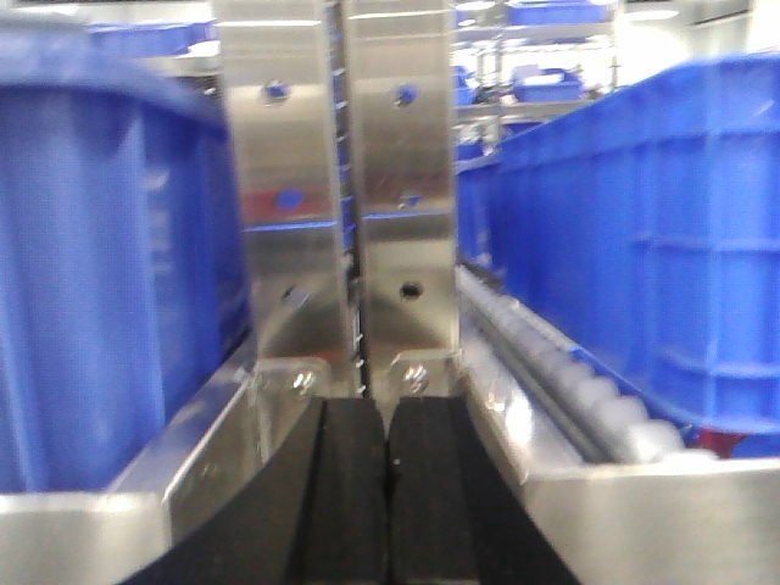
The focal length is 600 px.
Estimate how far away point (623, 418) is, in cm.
30.2
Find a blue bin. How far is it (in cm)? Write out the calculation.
Pixel: (642, 195)
Endpoints: (639, 83), (639, 390)
Apparent span = 390 - 83 = 307 px
Actual span: about 15.1 cm
Distance = focal length * actual span / apparent span = 600 * 15.1 / 307 = 29.5 cm
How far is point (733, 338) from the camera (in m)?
0.261
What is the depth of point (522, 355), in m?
0.415
